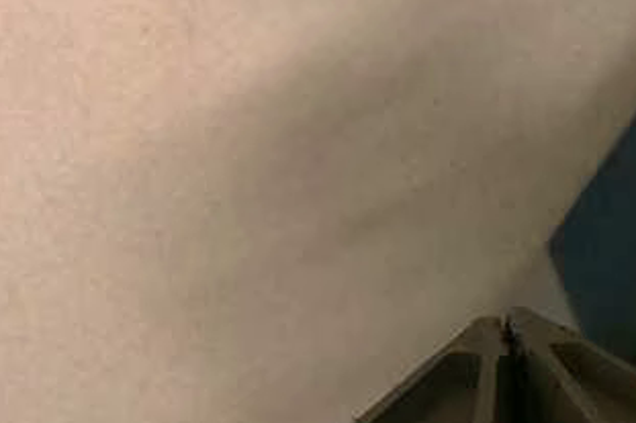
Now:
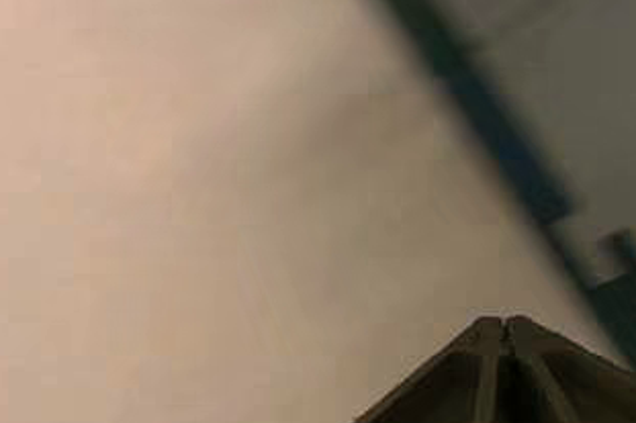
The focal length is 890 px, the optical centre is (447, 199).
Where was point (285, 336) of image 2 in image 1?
out of view
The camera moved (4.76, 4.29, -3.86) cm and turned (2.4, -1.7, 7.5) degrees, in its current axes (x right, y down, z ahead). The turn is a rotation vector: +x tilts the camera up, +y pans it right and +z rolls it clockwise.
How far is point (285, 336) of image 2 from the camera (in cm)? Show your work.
Match in image 1: out of view, so can't triangulate
Estimated depth: about 17.9 cm
